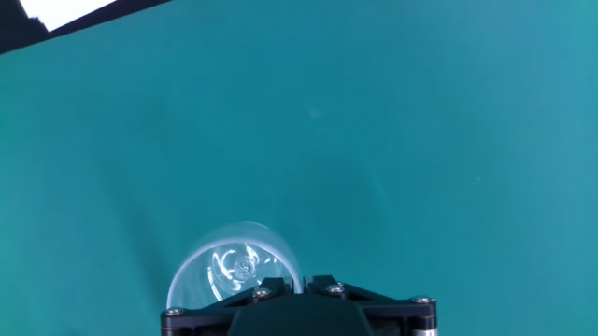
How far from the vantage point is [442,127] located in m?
0.461

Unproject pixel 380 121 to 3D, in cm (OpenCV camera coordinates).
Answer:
(8.3, -5.5, 44.7)

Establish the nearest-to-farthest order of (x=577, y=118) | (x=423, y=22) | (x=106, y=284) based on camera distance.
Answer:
(x=106, y=284), (x=423, y=22), (x=577, y=118)

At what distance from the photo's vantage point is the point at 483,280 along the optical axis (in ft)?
1.498

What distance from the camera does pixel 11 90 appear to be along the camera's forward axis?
377 mm

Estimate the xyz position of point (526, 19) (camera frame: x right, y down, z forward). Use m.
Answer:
(0.261, -0.181, 0.493)

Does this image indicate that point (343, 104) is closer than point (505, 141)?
Yes

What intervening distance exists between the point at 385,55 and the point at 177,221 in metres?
0.275

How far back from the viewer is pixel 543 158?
484mm

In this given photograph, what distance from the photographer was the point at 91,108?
1.278 feet

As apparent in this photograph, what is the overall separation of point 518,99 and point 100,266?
470mm

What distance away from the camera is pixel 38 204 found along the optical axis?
0.374m

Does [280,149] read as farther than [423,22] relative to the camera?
No

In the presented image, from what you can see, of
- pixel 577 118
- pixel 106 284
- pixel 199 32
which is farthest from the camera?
pixel 577 118

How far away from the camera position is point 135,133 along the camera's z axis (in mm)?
396

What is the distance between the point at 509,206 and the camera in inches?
18.50

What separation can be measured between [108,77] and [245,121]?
0.132m

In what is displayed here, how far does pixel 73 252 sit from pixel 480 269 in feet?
1.330

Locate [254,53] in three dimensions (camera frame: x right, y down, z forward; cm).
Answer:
(-4.8, -12.1, 42.5)

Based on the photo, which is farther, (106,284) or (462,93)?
(462,93)

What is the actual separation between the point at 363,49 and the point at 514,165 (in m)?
0.214

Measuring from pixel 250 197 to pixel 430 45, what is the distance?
25.7 cm

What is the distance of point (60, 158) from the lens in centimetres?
38.1
